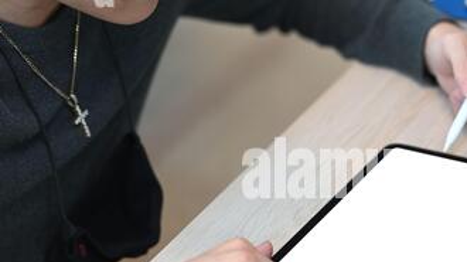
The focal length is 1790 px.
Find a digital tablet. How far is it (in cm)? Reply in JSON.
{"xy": [421, 235], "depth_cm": 156.1}
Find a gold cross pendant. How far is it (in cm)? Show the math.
Pixel: (79, 115)
Edges: (71, 94), (89, 138)
Size in the image = sqrt((89 - 71)^2 + (138 - 94)^2) = 48 px
True size ≈ 4.6 cm
Distance from the camera = focal length * true size / size in the image = 1790 * 4.6 / 48 = 171.5 cm
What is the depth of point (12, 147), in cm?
166.1
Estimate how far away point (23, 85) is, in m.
1.653
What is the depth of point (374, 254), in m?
1.542
